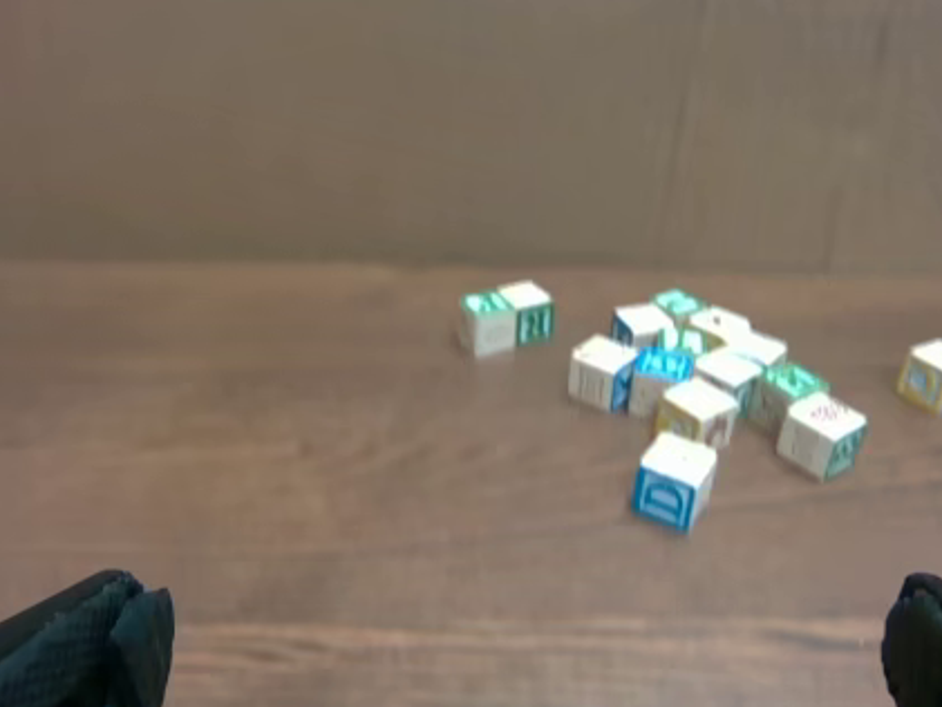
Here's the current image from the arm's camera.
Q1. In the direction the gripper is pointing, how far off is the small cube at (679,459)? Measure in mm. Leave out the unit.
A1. 221

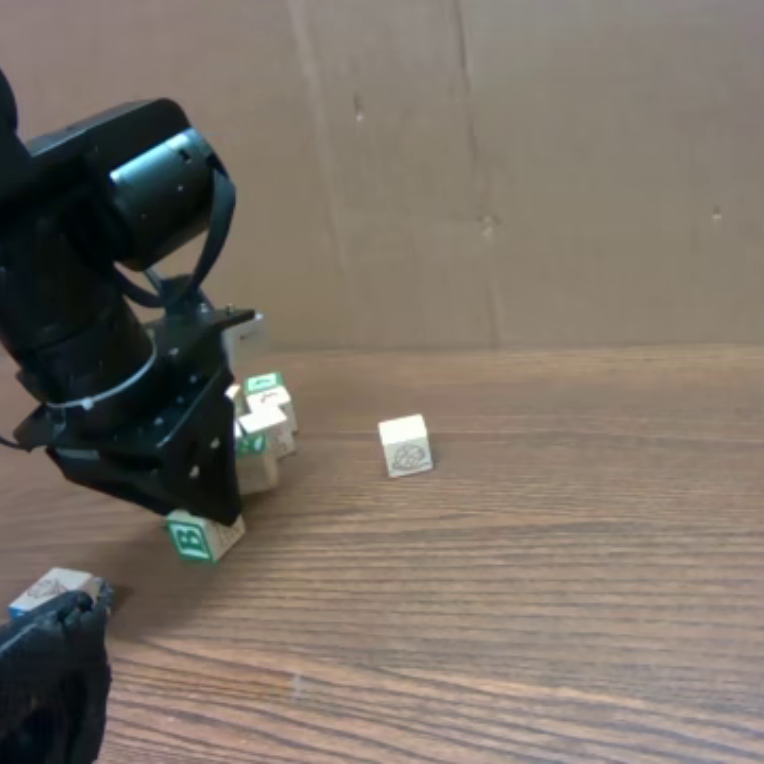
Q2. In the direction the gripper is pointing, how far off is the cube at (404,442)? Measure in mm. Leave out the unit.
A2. 330

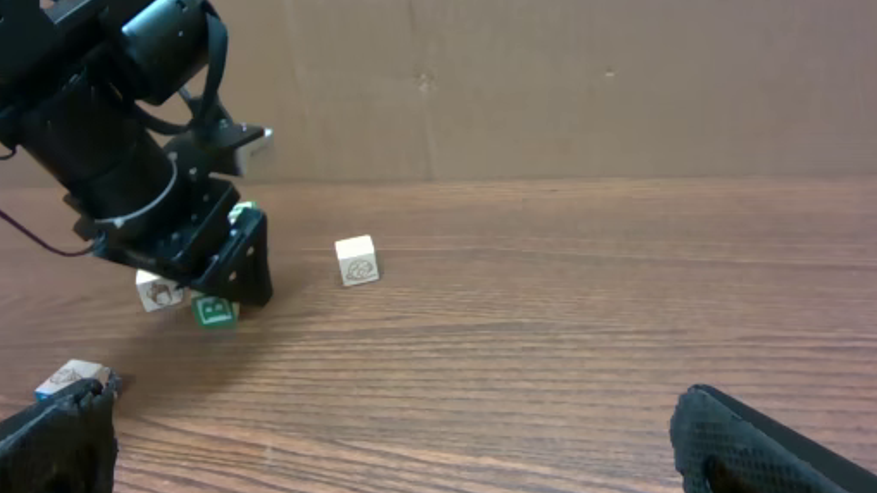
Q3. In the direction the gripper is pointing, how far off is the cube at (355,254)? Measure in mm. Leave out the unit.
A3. 332

